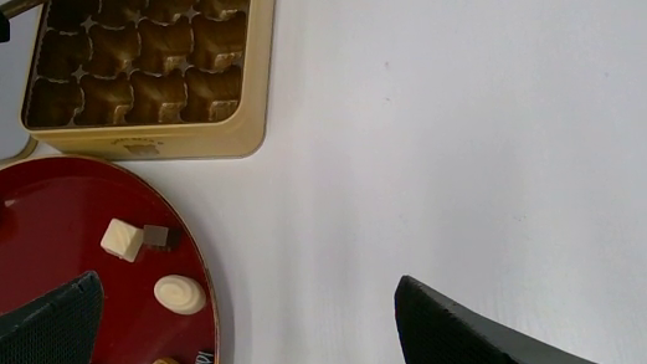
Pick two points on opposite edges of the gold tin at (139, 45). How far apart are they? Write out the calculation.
Real size ≈ 18.6 cm
Edges: (36, 45), (271, 45)
Apparent size = 271 - 36 = 235 px
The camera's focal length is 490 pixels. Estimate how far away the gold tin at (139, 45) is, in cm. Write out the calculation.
Distance from the camera = focal length × real size / apparent size = 490 × 18.6 / 235 = 38.8 cm
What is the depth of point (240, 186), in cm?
37.0
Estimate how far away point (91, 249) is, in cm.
38.7
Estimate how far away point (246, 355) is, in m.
0.339
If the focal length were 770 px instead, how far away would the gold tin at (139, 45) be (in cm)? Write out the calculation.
Distance from the camera = focal length × real size / apparent size = 770 × 18.6 / 235 = 60.9 cm
